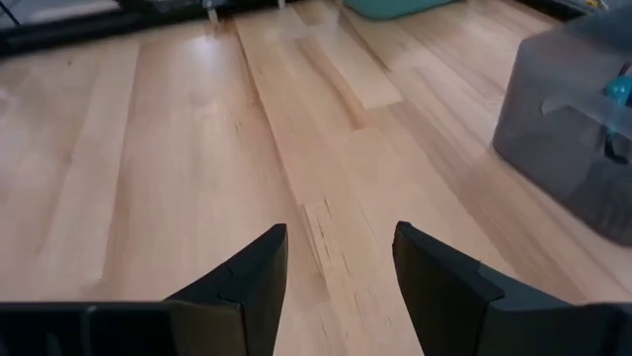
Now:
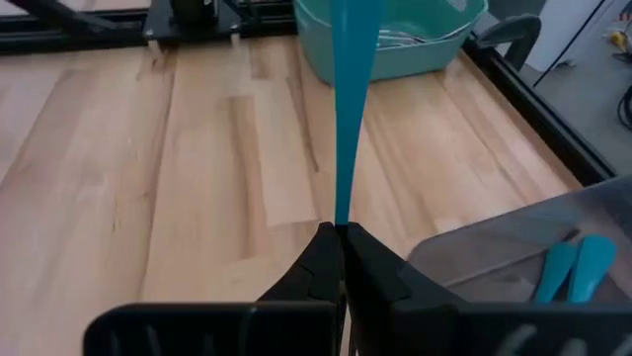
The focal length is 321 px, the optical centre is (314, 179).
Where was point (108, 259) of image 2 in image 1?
[242, 146]
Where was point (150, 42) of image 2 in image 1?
[210, 11]
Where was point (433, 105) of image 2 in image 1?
[468, 20]
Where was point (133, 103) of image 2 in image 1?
[212, 54]
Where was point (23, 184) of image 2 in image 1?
[145, 115]
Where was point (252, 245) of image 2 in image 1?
[359, 121]
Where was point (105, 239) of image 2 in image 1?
[233, 136]
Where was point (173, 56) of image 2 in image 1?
[230, 22]
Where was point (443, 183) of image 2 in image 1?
[499, 64]
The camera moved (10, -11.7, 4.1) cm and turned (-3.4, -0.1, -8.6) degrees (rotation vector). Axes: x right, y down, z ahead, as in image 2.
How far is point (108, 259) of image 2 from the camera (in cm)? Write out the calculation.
Same point in image 1: (242, 146)
Lens distortion: small
With the camera's turn undone = (242, 146) rotated by (3.4, 0.1, 8.6) degrees = (249, 116)
Disparity in y = 116 - 259 = -143 px
Pixels from centre = 116 - 179 = -63 px
Depth = (focal length · move down - pixels from centre · move ahead) / disparity = (321 · (-11.7) - (-63) · 4.1) / (-143) = (-3755.7 - (-258.3)) / (-143) = -3497.4 / (-143) = 24.5 cm
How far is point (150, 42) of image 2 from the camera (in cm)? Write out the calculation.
Same point in image 1: (210, 11)
Lens distortion: small
With the camera's turn undone = (210, 11) rotated by (3.4, 0.1, 8.6) degrees = (236, -28)
Disparity in x = 236 - 150 = 86 px
Pixels from centre = 236 - 314 = -78 px
Depth = (focal length · move right - pixels from centre · move ahead) / disparity = (321 · 10 - (-78) · 4.1) / 86 = (3210 - (-319.8)) / 86 = 3529.8 / 86 = 41.0 cm
